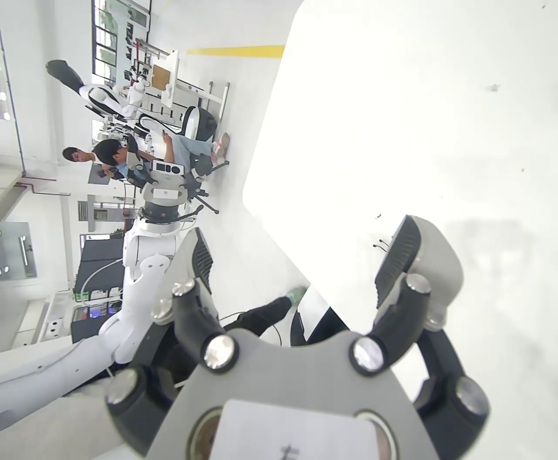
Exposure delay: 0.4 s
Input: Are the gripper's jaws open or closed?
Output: Open, holding nothing
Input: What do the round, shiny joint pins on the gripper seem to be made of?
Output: They seem to be made of metal.
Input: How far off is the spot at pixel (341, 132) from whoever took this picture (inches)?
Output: 15.5 inches
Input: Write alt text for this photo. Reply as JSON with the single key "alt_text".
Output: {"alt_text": "Sideways wrist-camera view of a robot gripper beside a white surface, with a white robot arm and people in a bright workspace behind."}
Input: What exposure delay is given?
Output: The exposure delay given is 0.4 s.
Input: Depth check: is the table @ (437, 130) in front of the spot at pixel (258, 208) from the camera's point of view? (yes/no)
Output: yes
